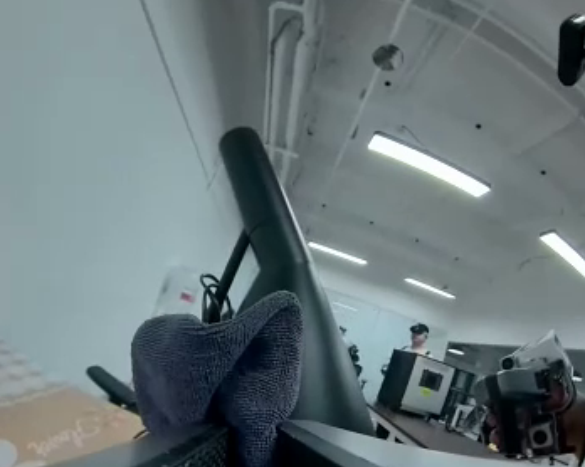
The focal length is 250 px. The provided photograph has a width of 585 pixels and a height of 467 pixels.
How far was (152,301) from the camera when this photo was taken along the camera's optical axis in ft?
5.388

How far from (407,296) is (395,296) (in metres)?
0.290

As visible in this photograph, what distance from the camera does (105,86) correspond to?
0.810m

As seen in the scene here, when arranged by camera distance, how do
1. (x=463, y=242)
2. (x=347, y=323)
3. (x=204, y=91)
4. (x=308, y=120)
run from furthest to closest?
(x=347, y=323) → (x=463, y=242) → (x=308, y=120) → (x=204, y=91)

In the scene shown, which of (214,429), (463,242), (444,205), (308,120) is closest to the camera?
(214,429)

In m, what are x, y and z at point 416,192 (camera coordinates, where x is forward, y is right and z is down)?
(3.872, 1.877, -0.671)

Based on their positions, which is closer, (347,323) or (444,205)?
(444,205)

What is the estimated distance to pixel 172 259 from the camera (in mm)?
1874

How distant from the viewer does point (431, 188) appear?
366.9 centimetres

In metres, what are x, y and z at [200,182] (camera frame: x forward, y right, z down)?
(2.113, -0.766, -0.460)

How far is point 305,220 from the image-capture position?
5.583 meters

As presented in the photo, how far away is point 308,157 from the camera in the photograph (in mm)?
4052

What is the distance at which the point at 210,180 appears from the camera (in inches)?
92.07

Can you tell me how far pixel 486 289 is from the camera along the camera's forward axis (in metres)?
5.132

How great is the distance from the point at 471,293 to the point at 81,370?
22.694 ft

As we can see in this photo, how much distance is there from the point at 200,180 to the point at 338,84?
179.0 centimetres

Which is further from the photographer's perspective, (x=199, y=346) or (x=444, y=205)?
(x=444, y=205)

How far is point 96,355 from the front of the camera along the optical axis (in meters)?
1.017

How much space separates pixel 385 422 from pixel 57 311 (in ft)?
6.172

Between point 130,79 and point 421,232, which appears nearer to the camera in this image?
point 130,79

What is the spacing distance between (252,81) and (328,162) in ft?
5.779

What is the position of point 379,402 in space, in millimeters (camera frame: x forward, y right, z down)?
(1765, 765, 1335)

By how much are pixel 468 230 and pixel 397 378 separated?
3.408 metres
